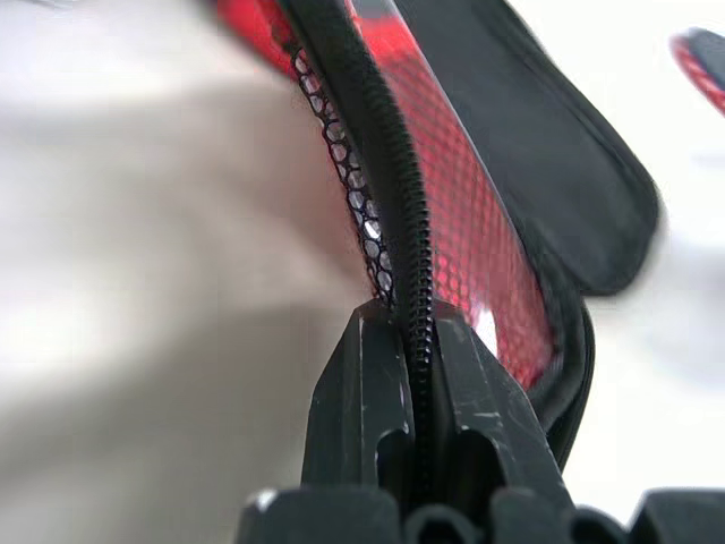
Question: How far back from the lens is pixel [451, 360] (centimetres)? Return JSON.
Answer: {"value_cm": 7}

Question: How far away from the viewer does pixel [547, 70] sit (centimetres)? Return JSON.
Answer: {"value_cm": 26}

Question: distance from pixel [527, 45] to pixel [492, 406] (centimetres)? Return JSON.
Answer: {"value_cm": 27}

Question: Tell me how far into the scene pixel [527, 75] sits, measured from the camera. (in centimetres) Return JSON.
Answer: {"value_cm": 26}

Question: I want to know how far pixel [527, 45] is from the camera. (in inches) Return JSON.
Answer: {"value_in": 11}

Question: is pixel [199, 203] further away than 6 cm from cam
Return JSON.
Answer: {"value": true}

